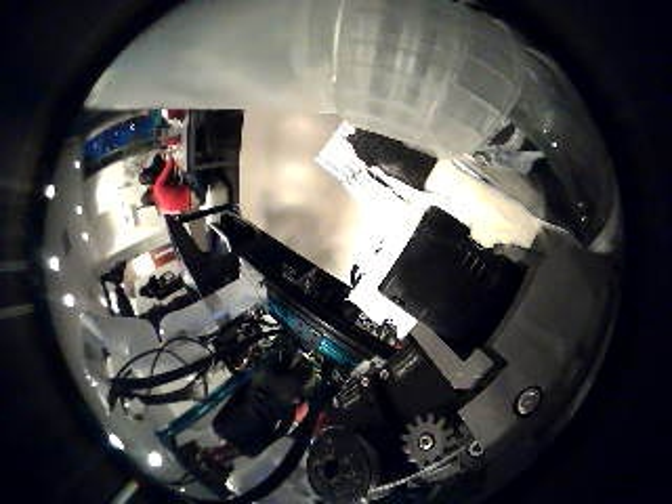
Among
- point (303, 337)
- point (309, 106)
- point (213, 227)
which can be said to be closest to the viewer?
point (309, 106)

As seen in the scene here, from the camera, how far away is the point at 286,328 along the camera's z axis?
47.0 centimetres

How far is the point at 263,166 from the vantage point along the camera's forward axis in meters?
0.36

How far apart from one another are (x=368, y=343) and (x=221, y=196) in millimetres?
2086

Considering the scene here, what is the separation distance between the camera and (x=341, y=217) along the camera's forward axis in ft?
0.97

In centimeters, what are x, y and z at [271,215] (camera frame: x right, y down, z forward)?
(-16.2, -8.8, 40.1)

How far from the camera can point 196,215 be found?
37.57 inches

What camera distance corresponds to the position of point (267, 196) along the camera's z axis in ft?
1.26

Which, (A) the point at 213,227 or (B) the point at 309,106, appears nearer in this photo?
(B) the point at 309,106

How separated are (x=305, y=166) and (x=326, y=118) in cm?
10.2

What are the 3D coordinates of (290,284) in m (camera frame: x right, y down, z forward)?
(-0.116, 0.101, 0.426)

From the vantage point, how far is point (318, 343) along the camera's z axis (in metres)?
0.40

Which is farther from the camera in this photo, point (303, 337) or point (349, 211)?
point (303, 337)

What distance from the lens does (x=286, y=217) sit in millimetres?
373

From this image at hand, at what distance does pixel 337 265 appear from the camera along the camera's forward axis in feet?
1.12

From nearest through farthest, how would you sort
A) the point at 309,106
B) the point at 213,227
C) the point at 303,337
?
the point at 309,106, the point at 303,337, the point at 213,227

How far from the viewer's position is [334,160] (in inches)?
9.71

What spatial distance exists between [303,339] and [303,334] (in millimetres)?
24

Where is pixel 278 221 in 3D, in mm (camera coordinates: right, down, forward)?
(-141, -69, 395)

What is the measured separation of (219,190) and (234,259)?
1.52 m

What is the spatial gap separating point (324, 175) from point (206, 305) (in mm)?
445

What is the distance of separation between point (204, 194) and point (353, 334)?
2.06 metres

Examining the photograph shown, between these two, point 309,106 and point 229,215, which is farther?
point 229,215
